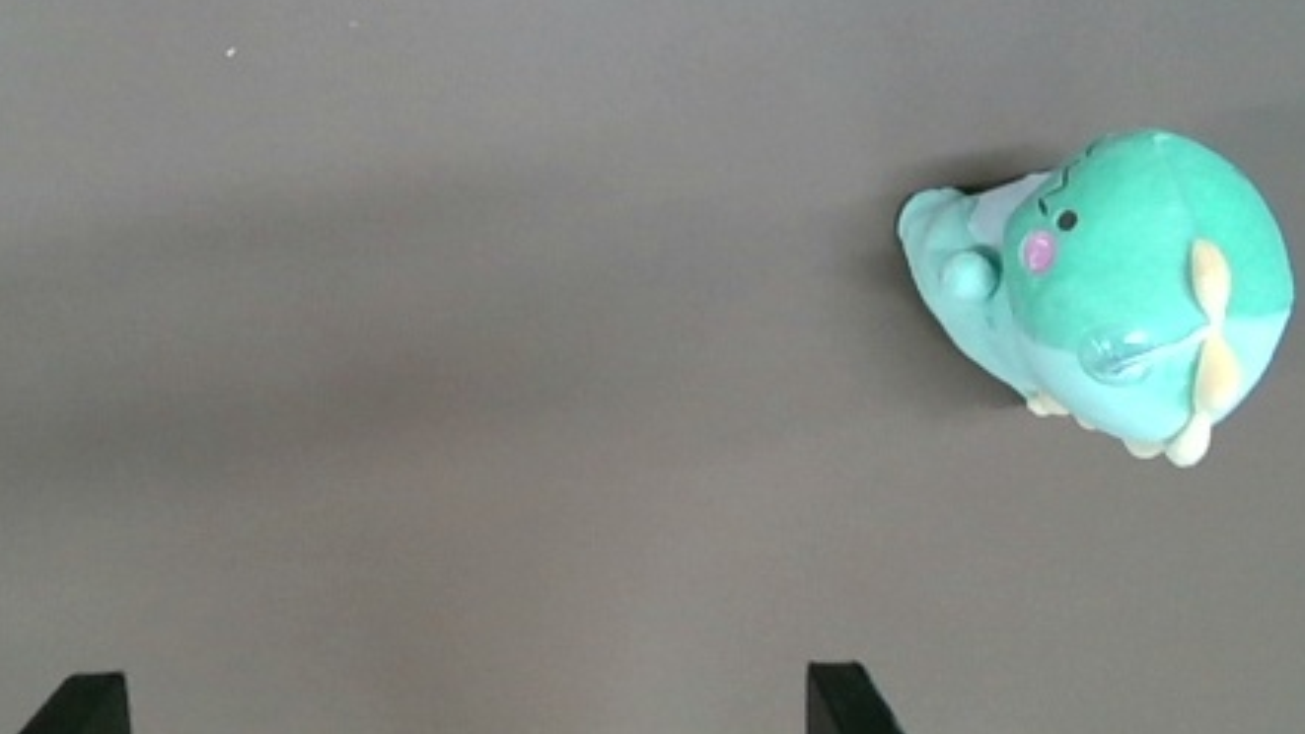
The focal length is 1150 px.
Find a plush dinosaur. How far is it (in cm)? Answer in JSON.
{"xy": [1114, 291], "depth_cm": 43.2}
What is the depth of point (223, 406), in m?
0.617
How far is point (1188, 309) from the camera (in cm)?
42.2
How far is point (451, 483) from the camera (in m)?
0.628
